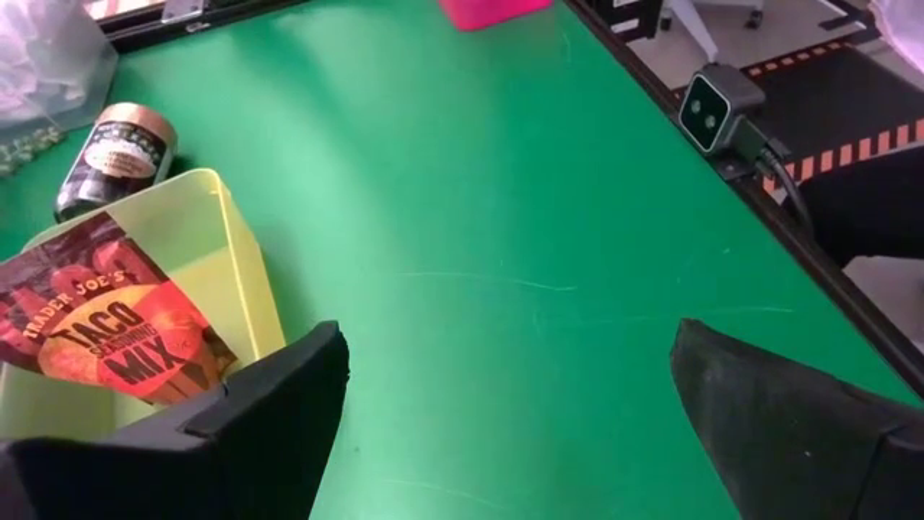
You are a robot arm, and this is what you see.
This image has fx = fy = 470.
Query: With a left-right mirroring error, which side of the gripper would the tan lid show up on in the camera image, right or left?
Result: right
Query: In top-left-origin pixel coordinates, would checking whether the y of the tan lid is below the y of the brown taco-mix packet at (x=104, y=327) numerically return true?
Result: yes
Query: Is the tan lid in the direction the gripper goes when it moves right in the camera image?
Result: no
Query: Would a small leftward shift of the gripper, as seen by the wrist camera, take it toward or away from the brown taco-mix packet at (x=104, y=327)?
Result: toward
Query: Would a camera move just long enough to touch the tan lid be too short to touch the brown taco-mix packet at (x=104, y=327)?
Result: no
